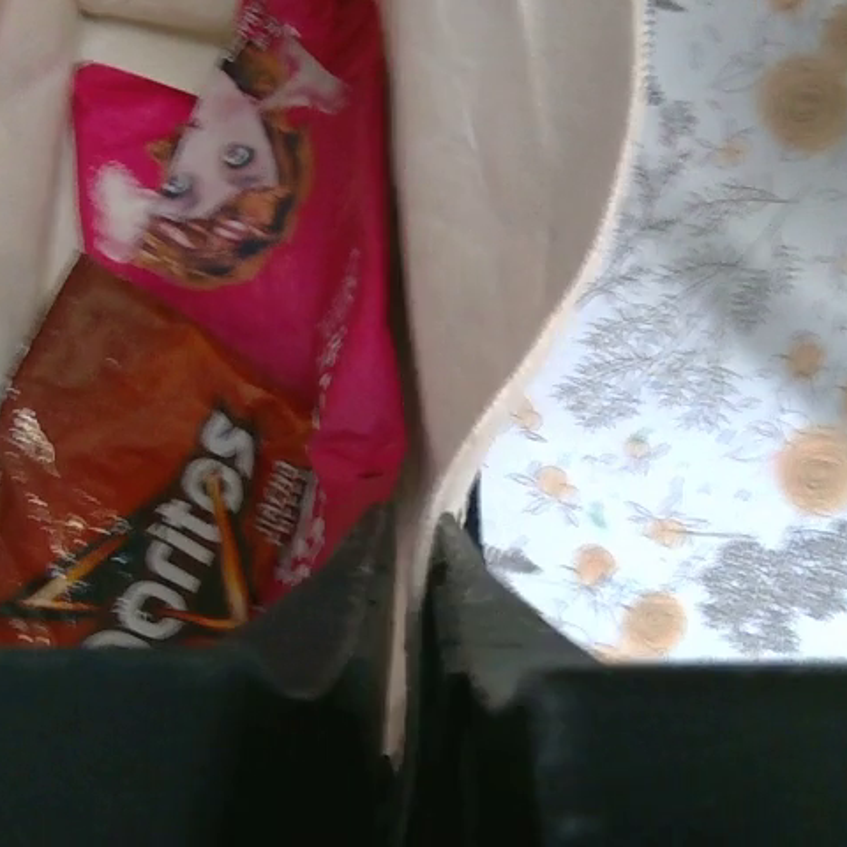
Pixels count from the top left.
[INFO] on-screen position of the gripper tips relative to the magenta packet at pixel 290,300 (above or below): below
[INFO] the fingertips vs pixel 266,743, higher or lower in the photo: higher
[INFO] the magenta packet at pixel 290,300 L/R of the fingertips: left
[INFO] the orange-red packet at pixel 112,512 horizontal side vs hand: left
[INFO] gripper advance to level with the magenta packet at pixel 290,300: 16 cm
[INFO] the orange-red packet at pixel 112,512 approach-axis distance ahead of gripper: 8 cm
